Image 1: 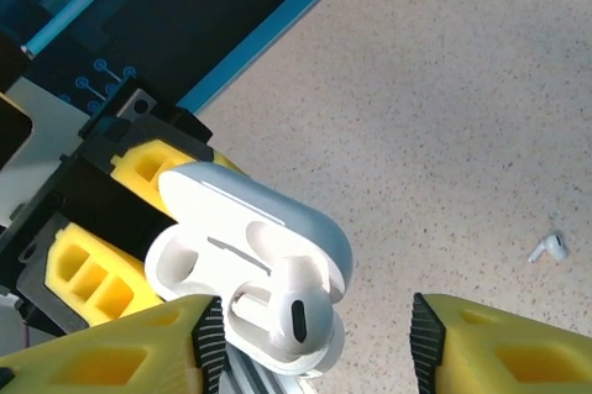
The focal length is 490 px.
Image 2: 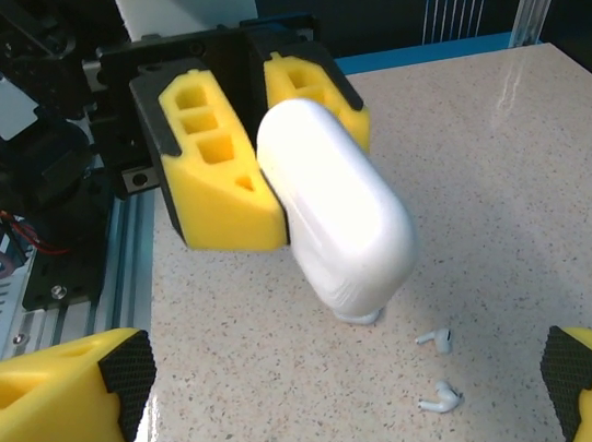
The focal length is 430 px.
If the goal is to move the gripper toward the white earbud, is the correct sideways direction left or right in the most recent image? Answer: right
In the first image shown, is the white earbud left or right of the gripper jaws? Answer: right
